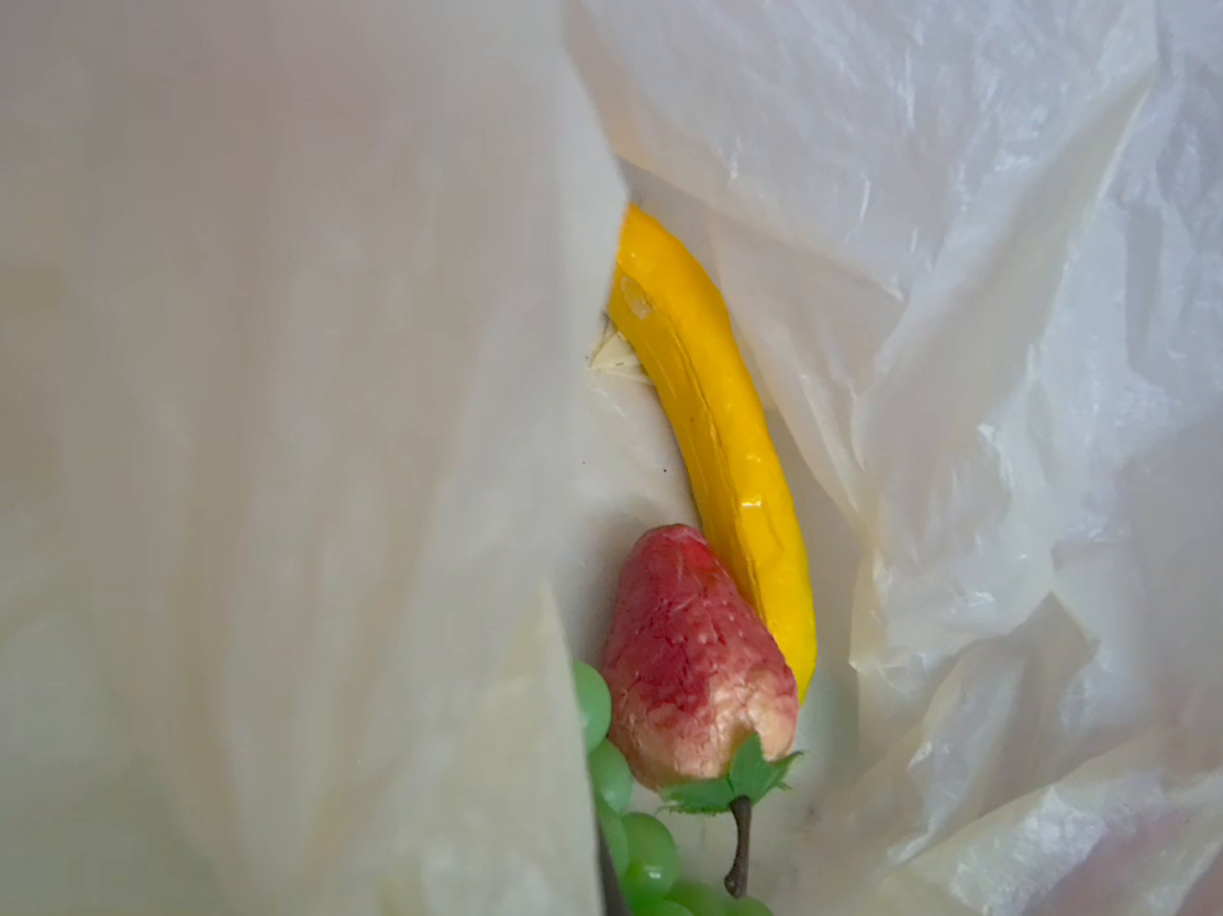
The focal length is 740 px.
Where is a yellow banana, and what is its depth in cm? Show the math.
Position in the image: (664, 294)
Edge pixels: (686, 467), (767, 432)
Span in pixels = √((767 − 686)² + (467 − 432)²) = 88 px
True span ≈ 2.8 cm
Depth = focal length × true span ÷ span in pixels = 740 × 2.8 ÷ 88 = 23.5 cm
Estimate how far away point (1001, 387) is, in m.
0.191
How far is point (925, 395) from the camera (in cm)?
20.1
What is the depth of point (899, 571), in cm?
21.2
